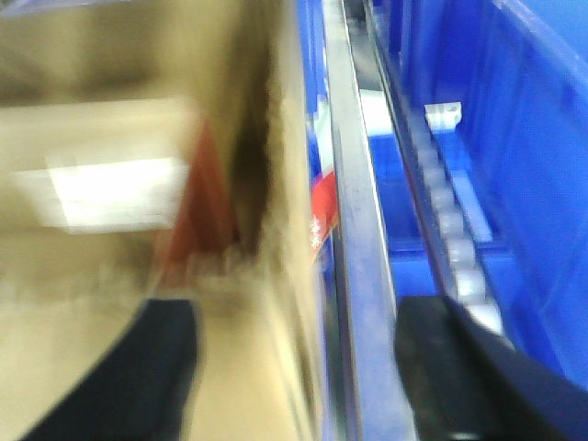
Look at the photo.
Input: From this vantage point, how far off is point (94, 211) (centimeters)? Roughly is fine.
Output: 30 cm.
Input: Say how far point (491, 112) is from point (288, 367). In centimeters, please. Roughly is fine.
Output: 38 cm.
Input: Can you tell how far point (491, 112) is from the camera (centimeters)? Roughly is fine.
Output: 44 cm.
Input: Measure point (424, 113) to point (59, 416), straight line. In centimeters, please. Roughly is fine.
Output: 54 cm.
